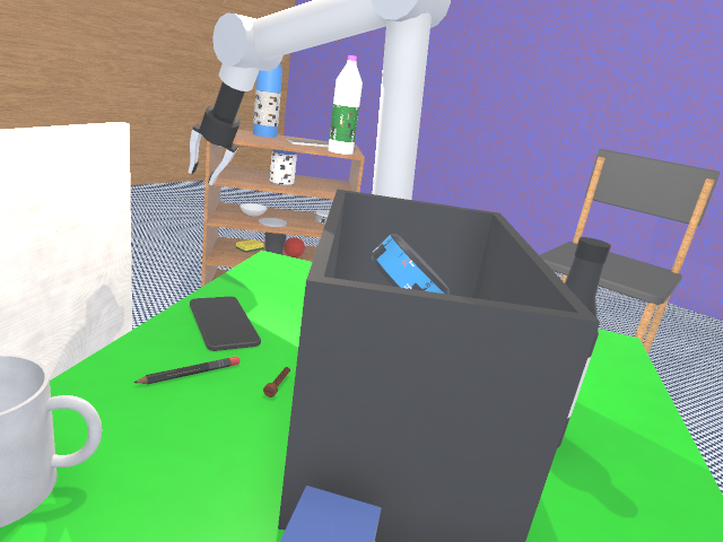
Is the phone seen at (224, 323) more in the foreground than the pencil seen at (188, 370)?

No

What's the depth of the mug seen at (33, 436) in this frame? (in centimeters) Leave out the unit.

38.9

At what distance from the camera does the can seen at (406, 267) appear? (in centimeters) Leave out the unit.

49.0

